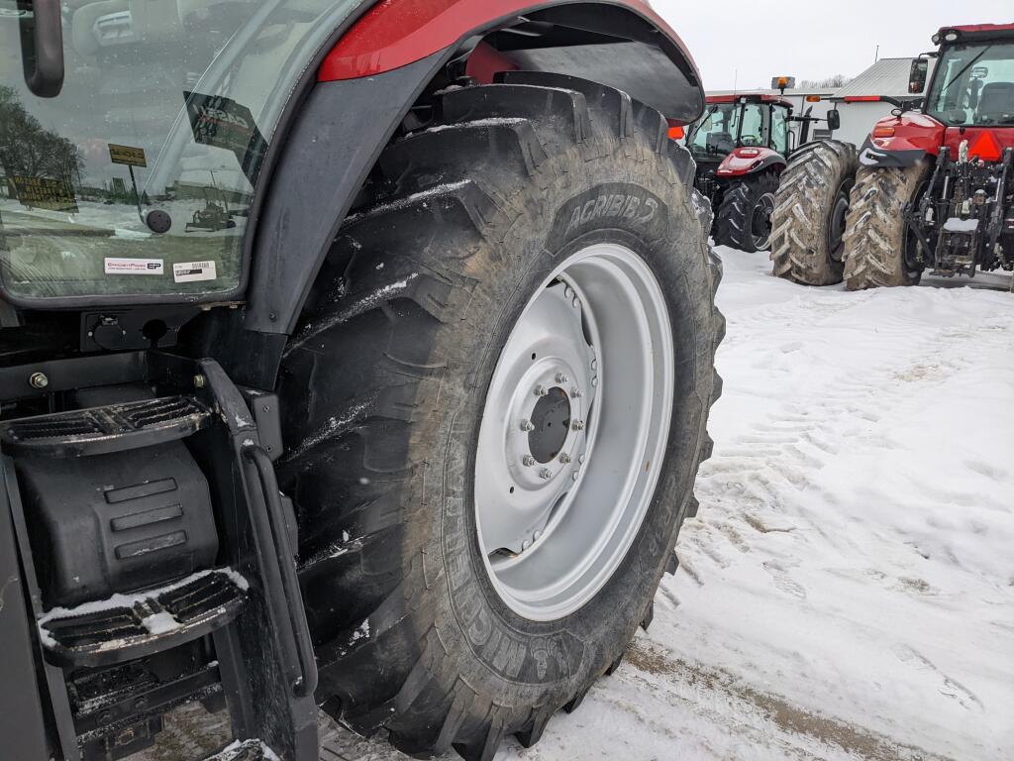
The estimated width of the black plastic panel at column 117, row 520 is 1.2 ft.
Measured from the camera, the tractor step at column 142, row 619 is 7.9 ft away.
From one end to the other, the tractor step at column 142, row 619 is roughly 1.3 ft.
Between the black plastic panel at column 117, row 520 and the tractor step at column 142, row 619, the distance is 0.6 ft.
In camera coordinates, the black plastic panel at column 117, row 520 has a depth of 8.0 ft.
